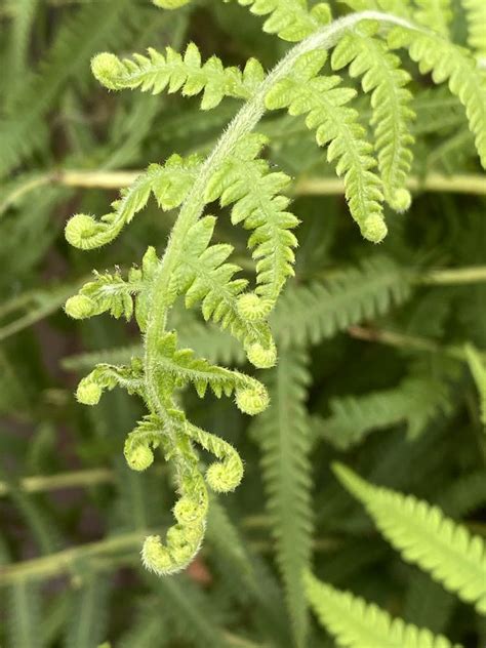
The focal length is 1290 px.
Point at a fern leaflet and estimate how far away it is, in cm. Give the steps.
Position in the image: (289, 479)
Opposite edges: (283, 354), (299, 645)
Span in pixels = sqrt((299 - 283)^2 + (645 - 354)^2) = 291 px
True span ≈ 8.0 cm
Distance = focal length * true span / span in pixels = 1290 * 8.0 / 291 = 35.5 cm
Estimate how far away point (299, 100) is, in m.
0.244
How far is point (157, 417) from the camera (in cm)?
23.4
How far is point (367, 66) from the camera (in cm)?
25.8
